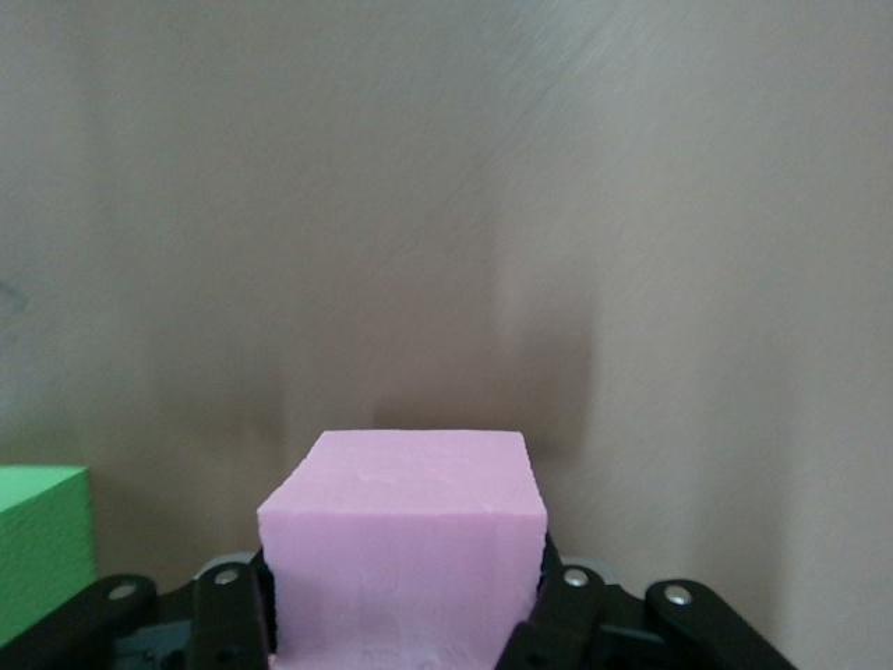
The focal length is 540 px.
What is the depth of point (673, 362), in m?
0.173
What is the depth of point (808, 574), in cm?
17.9
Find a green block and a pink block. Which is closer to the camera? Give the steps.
Green block: pixel (45, 501), depth ≈ 17.1 cm
Pink block: pixel (405, 536), depth ≈ 11.3 cm
Compare the depths: 11.3 < 17.1
Answer: pink block
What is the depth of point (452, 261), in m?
0.173
